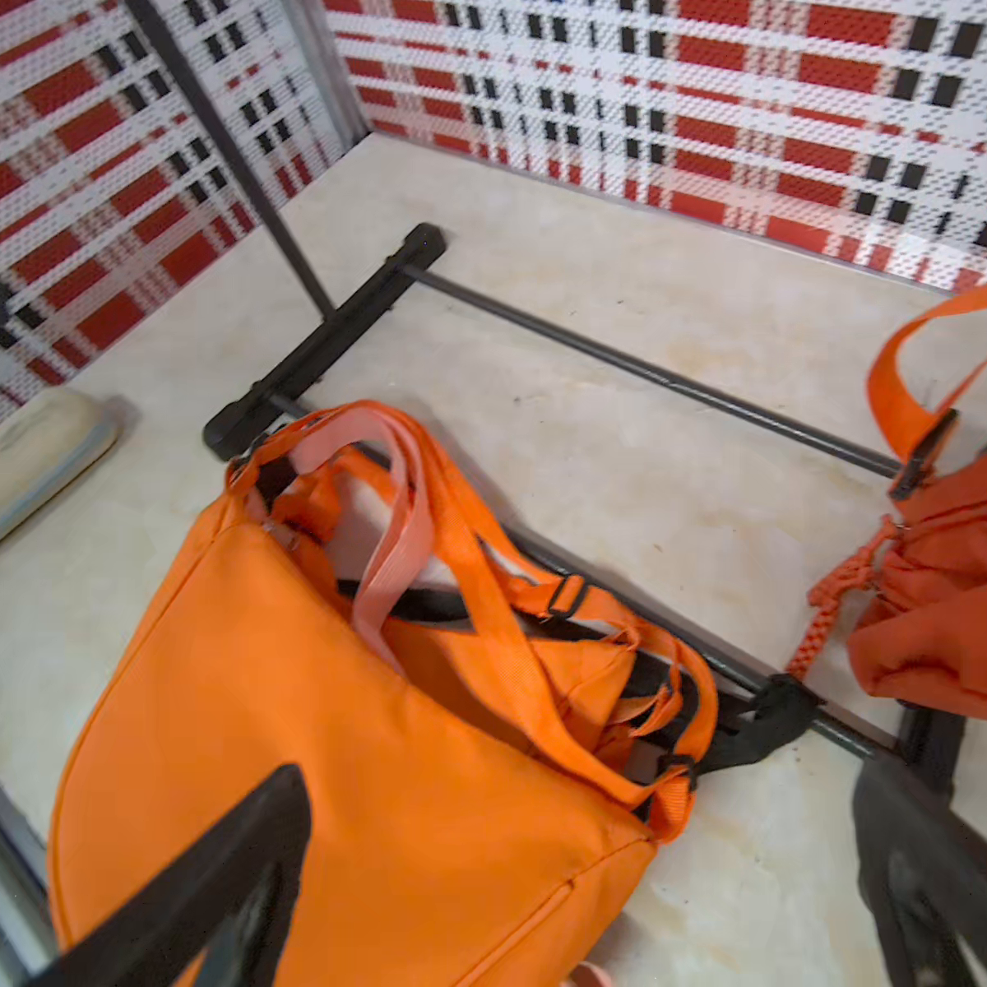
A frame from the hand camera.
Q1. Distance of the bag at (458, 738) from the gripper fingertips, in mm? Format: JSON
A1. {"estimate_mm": 221}

